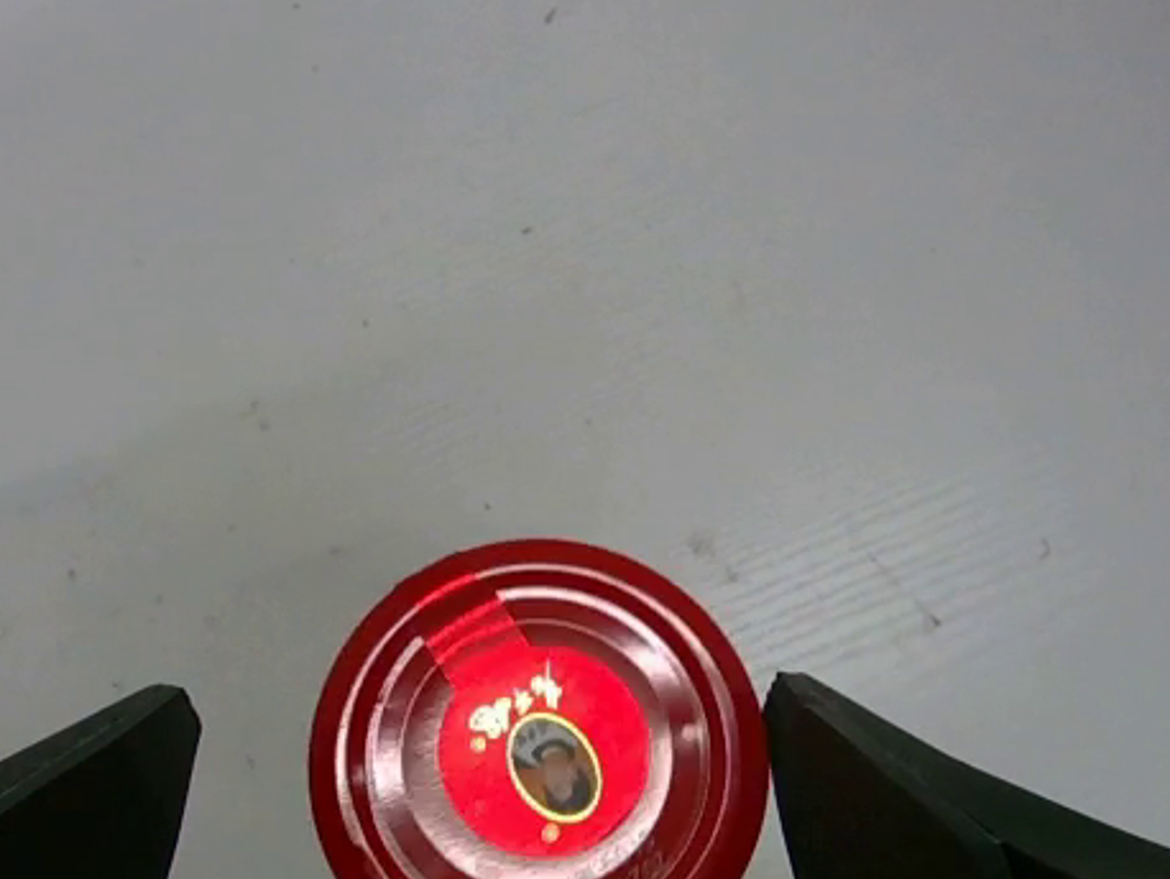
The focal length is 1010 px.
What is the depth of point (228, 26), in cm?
37.4
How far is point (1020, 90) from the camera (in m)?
0.324
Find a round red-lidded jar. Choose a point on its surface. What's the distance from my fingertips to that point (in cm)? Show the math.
Where the fingertips would meet: at (476, 703), depth ~ 14.9 cm
Round red-lidded jar: at (537, 767), depth ~ 14.3 cm
Ahead = object depth - fingertip depth = 14.3 - 14.9 = -0.6 cm
Right of the fingertips ~ 0.9 cm
Down from the fingertips ~ 0.8 cm
Straight-line distance = sqrt(ahead**2 + right**2 + down**2) = sqrt((-0.6)**2 + 0.9**2 + 0.8**2) = 1.3 cm
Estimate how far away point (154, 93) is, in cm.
36.9
